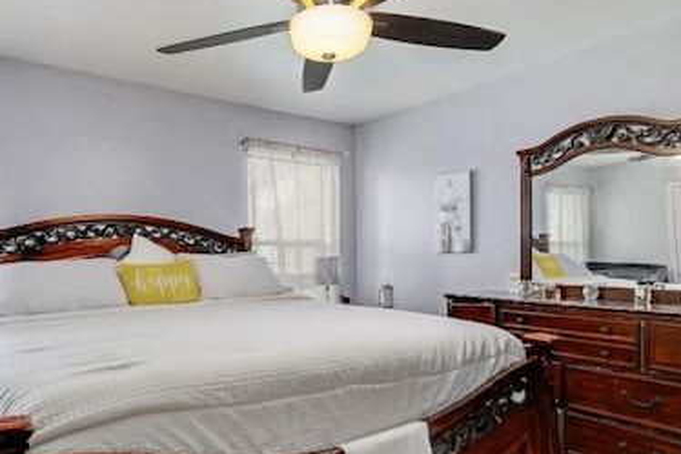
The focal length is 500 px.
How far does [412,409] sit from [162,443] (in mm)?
849

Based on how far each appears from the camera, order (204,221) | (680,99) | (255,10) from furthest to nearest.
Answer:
(204,221) > (680,99) > (255,10)

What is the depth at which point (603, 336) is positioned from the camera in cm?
293

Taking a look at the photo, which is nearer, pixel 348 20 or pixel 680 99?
pixel 348 20

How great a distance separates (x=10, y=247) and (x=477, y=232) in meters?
3.36

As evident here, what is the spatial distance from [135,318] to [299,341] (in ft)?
3.56

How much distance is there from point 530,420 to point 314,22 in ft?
5.51

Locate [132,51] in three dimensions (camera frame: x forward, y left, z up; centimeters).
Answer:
(300, 132, 110)

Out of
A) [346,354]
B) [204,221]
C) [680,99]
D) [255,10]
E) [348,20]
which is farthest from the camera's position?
[204,221]

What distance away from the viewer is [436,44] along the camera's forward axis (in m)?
2.29

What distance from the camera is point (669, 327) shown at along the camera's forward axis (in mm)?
2736

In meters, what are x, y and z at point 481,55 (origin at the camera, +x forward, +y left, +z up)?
(3.51, -0.86, 1.09)

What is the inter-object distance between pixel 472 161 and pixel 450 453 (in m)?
2.83

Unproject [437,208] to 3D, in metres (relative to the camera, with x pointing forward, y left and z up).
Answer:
(4.33, -0.75, 0.13)

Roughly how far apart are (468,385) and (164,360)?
110 cm

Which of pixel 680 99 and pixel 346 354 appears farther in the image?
pixel 680 99

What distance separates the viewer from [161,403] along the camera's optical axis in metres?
1.08

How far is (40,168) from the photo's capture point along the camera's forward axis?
305 centimetres

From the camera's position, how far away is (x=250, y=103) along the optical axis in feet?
13.6

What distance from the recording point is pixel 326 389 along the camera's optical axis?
4.65 feet

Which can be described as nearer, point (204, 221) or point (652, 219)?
point (652, 219)

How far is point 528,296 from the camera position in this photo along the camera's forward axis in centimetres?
355

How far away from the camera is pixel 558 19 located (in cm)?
307
